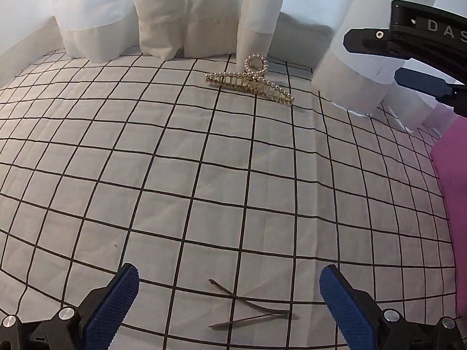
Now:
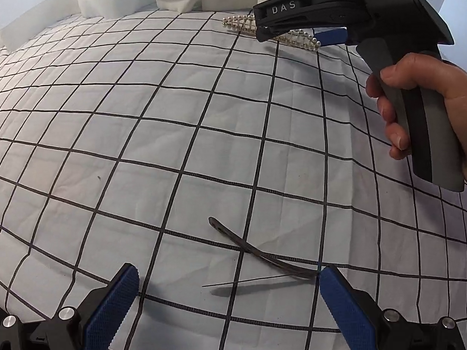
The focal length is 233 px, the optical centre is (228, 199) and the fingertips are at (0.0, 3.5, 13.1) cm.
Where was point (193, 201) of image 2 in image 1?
[195, 263]
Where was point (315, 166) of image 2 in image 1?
[286, 227]
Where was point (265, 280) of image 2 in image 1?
[252, 319]
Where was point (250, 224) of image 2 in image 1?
[239, 278]
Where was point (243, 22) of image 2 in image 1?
[223, 78]
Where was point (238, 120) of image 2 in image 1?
[224, 189]
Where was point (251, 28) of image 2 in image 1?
[231, 83]
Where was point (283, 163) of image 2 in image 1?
[261, 228]
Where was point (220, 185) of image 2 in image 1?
[214, 250]
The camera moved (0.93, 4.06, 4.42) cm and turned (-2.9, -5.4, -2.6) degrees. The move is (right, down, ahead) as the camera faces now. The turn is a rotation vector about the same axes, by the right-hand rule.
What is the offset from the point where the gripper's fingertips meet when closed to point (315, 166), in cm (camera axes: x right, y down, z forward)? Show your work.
Same point in image 1: (286, 227)
Lens distortion: small
Corrected for the turn = (286, 227) rotated by (2.9, 5.4, 2.6) degrees = (308, 219)
Parallax in y = 219 − 166 = 53 px
Pixels from centre = 219 − 199 = 20 px
Depth = (focal length × move down − pixels from centre × move ahead) ÷ parallax = (233 × 4.06 − 20 × 4.42) ÷ 53 = (945.98 − 88.4) ÷ 53 = 857.58 ÷ 53 = 16.2 cm
Right of the camera ≈ 6.4 cm
Down from the camera ≈ -2.4 cm
From the fingertips = (right, down, depth) − fingertips = (6.4, -2.4, 16.2) − (0.0, 3.5, 13.1) = (6.4, -5.9, 3.1) cm
If I closed now, would that point be between the fingertips? no
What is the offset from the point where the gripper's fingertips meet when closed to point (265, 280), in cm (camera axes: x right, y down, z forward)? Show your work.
Same point in image 1: (252, 319)
Lens distortion: too large to triangulate
Estimated depth ≈ 12.4 cm
Right of the camera ≈ 2.1 cm
Down from the camera ≈ 4.5 cm
From the fingertips = (right, down, depth) − fingertips = (2.1, 4.5, 12.4) − (0.0, 3.5, 13.1) = (2.1, 1.0, -0.7) cm
If I closed now, would that point be between the fingertips? maybe
